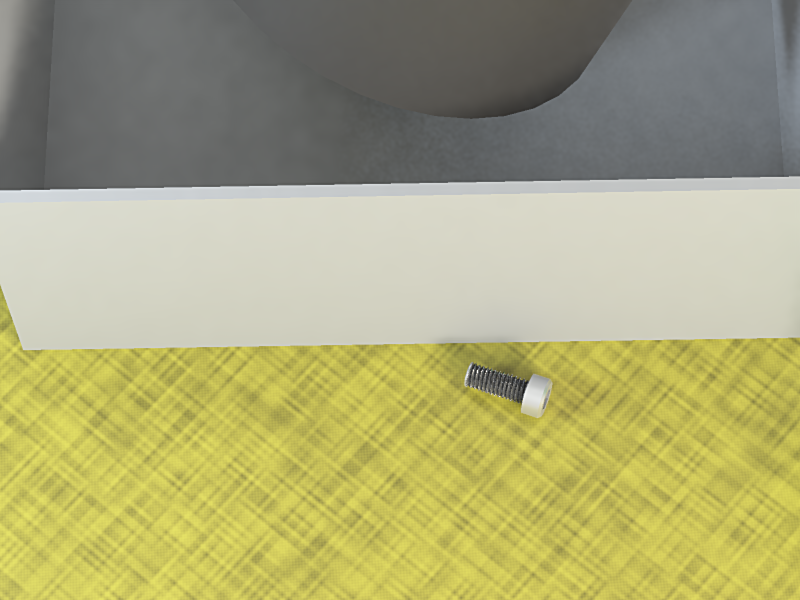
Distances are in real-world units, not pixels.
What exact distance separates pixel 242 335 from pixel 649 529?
17.1 centimetres

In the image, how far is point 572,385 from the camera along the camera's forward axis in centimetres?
109.0

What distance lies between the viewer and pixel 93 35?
3.810ft

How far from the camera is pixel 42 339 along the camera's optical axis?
43.12 inches

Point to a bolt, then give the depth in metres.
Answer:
(511, 388), 1.078 metres

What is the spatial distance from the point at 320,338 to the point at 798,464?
18.6cm

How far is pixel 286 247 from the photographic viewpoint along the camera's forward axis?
1027 millimetres

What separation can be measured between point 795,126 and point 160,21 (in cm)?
26.4

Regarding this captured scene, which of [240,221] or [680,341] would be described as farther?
[680,341]

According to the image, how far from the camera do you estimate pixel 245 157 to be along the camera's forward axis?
113.4cm

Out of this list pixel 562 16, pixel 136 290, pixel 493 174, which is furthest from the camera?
pixel 493 174

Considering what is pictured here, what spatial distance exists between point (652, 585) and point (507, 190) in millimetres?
165

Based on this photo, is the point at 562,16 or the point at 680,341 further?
the point at 680,341

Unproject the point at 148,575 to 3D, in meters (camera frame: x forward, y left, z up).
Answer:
(1.061, 0.093, -0.102)

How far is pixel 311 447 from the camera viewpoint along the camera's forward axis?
1.082 metres

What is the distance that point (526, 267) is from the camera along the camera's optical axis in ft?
3.417

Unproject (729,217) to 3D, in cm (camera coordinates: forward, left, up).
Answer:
(100.7, -11.6, 2.9)

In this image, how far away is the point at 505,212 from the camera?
1.003 meters
